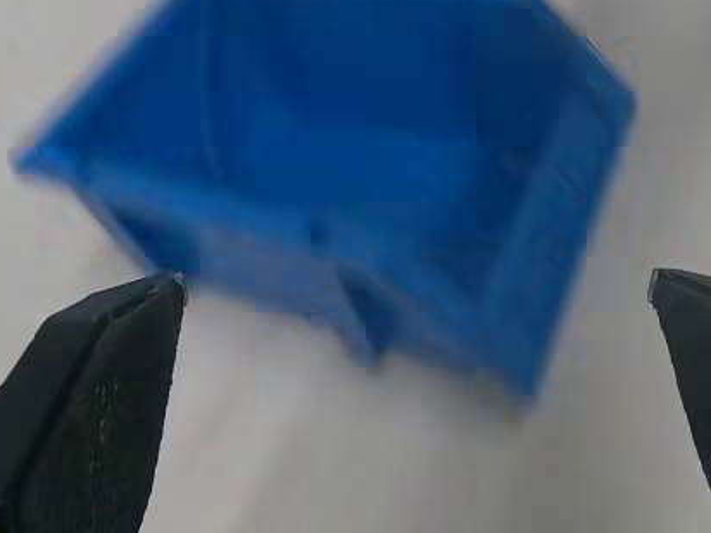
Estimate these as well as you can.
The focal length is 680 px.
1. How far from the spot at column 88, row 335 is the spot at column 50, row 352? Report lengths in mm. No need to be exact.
4 millimetres
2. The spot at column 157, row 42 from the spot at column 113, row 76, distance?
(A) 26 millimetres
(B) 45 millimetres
A
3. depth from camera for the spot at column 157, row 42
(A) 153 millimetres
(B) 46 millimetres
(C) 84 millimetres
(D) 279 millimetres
D
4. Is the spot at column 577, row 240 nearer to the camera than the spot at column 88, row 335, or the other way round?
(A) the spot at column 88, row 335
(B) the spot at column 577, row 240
A
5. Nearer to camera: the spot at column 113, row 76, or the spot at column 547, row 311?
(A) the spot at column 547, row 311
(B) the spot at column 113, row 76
A
